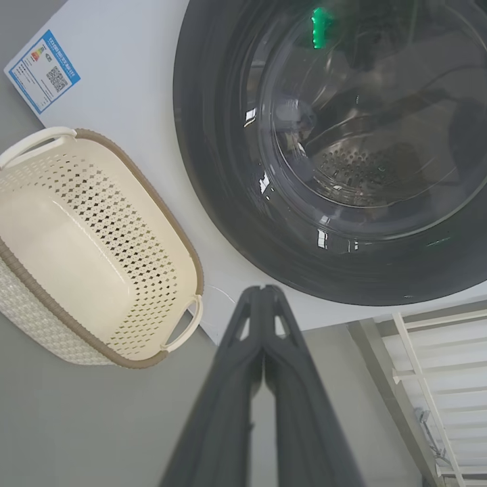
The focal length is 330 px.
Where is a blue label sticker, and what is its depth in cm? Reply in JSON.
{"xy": [44, 75], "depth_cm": 45.4}
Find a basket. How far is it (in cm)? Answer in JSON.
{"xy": [72, 249], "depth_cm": 50.7}
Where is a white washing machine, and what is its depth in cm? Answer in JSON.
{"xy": [378, 153], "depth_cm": 42.6}
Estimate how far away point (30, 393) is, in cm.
39.3
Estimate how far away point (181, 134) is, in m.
0.416
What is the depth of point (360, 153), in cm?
43.2
